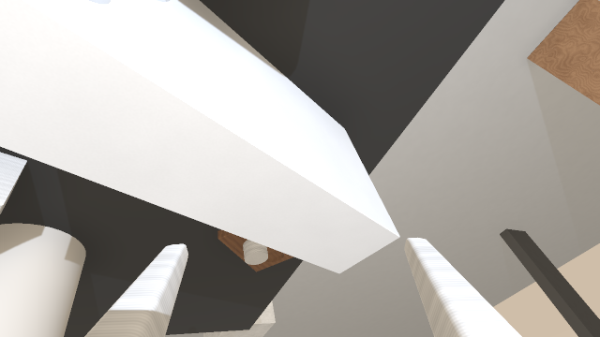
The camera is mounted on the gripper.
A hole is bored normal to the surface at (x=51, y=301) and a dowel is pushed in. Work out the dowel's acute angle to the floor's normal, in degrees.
roughly 90°

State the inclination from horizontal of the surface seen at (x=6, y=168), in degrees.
roughly 90°

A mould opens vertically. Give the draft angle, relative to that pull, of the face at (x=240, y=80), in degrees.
roughly 0°

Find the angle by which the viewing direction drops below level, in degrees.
roughly 44°

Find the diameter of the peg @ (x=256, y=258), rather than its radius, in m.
roughly 0.024 metres

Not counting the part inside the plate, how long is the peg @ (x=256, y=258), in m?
roughly 0.017 metres

